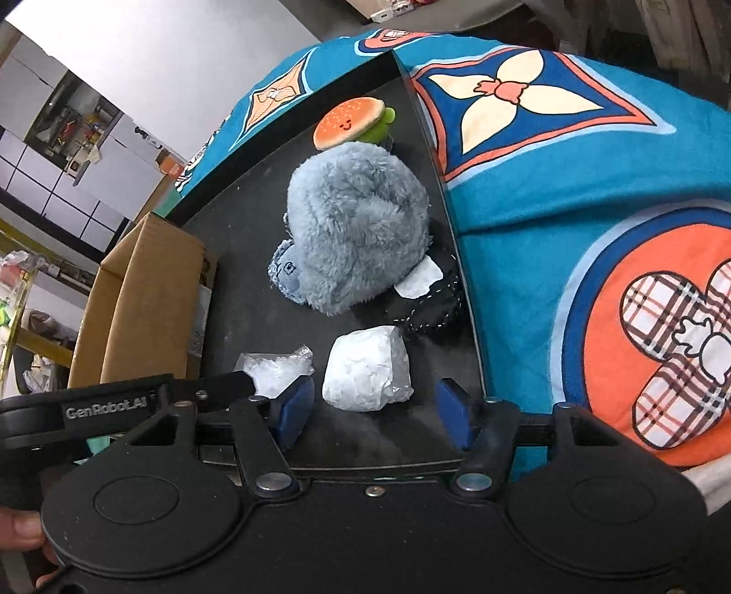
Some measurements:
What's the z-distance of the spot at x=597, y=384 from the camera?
137 mm
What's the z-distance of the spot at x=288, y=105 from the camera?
450 mm
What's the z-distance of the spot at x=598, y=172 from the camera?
162 mm
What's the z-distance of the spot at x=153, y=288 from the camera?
256 mm
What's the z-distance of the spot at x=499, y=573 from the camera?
34 mm
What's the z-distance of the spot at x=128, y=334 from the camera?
224 mm
